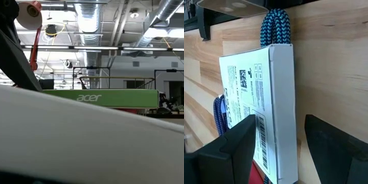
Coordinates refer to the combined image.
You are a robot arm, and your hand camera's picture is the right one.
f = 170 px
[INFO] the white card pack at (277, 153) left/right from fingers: left: 3 mm
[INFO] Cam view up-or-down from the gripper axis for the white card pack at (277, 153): down
